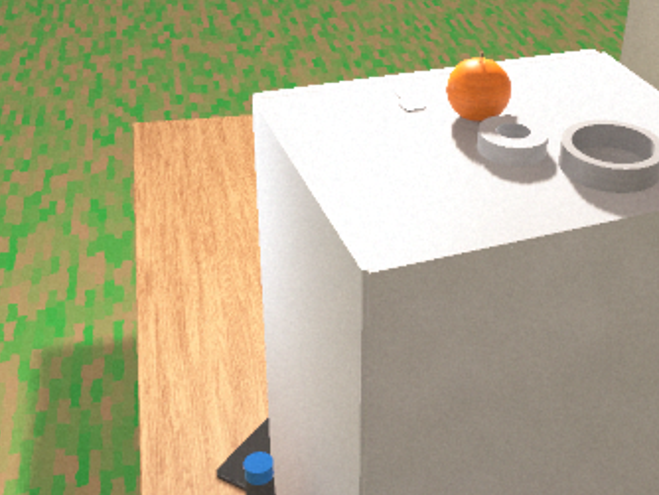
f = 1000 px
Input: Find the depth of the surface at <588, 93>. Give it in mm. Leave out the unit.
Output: 1008
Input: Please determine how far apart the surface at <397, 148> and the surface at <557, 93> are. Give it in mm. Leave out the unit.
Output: 211
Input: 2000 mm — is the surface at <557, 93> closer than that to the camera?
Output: Yes
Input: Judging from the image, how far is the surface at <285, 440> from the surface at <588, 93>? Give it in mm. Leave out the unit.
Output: 517
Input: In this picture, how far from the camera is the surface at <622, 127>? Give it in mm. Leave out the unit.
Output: 895
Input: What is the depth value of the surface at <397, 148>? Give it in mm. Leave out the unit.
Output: 908
